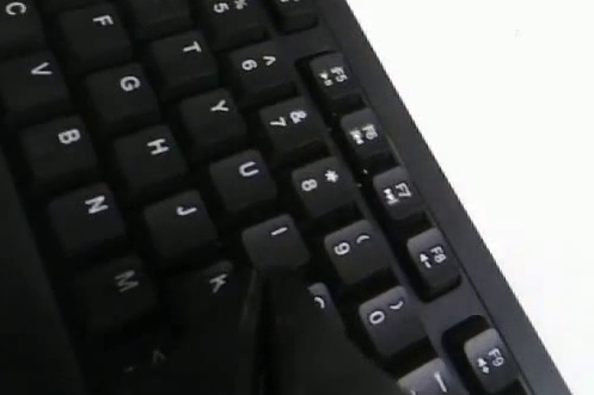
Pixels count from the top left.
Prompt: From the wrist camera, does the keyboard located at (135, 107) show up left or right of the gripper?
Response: Left.

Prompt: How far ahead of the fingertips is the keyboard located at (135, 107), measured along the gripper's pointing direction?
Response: 4.5 cm.

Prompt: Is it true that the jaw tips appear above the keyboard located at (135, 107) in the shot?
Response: No.

